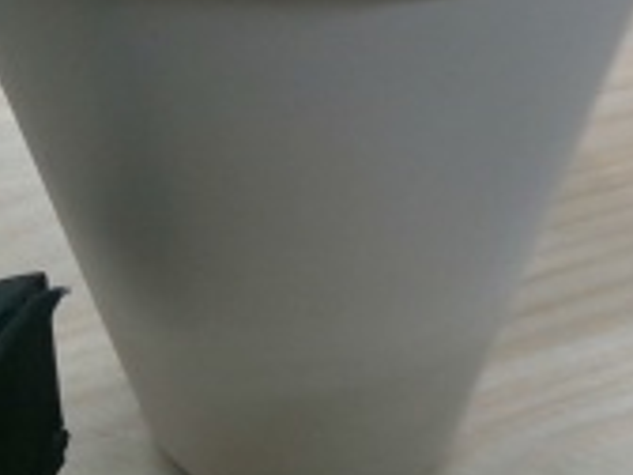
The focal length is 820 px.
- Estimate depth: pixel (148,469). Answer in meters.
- I'd say 0.144 meters.
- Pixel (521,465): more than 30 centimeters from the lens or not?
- No.
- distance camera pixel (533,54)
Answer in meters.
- Maybe 0.072 meters.
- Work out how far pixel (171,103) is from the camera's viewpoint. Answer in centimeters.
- It's 7.0 centimeters away.
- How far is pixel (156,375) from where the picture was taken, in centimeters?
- 11.7 centimeters.
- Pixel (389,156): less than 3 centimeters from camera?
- No.
